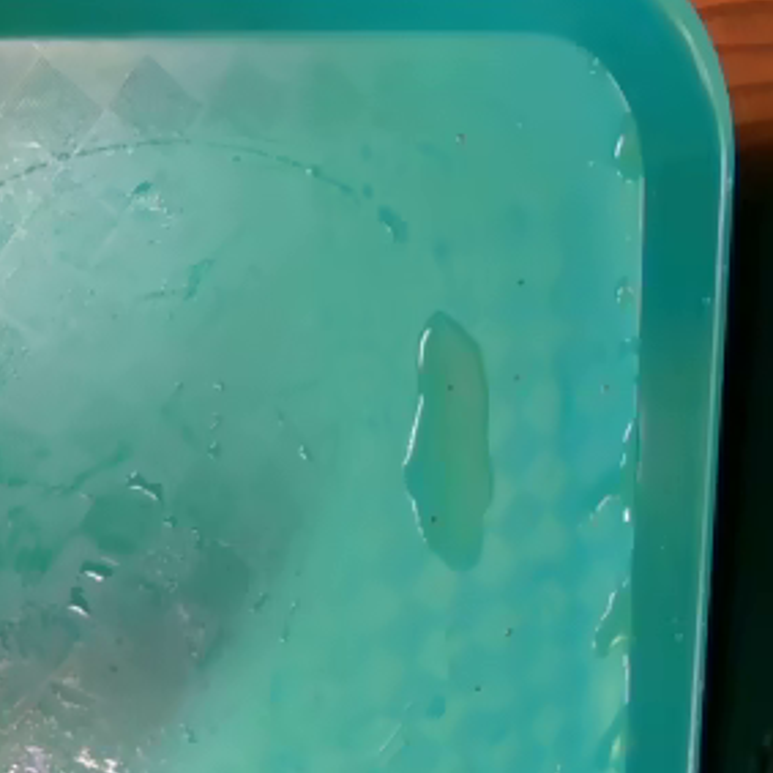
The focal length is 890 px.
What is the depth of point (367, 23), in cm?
16.8
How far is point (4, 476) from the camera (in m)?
0.155
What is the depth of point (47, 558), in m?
0.162
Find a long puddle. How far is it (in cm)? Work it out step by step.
Position in the image: (446, 473)
Endpoints: (449, 315), (449, 566)
Size in the image = 566 - 315 = 251 px
Real size ≈ 6.0 cm
Distance = focal length × real size / size in the image = 890 × 6.0 / 251 = 21.3 cm
